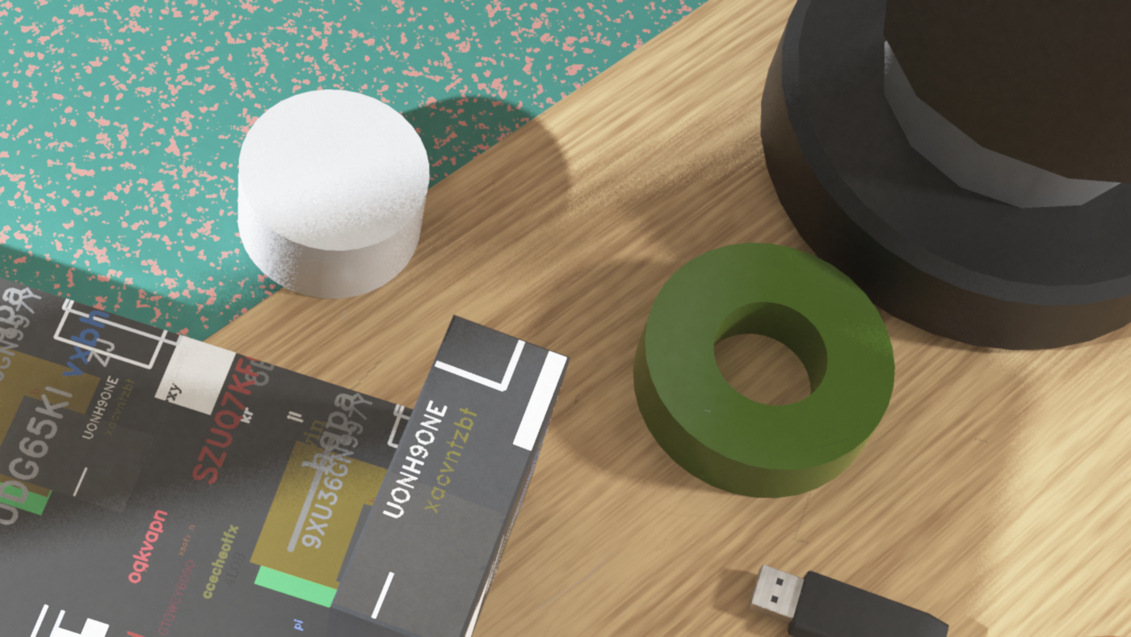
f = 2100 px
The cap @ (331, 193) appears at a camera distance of twenty-two inches.
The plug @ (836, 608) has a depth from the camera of twenty-two inches.
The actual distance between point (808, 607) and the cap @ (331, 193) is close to seven inches.
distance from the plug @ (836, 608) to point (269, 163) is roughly eight inches
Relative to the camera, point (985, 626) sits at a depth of twenty-two inches.
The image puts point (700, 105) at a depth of twenty-five inches.
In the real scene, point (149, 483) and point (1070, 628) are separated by ten inches, point to point.
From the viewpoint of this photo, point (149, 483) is twenty-one inches away.
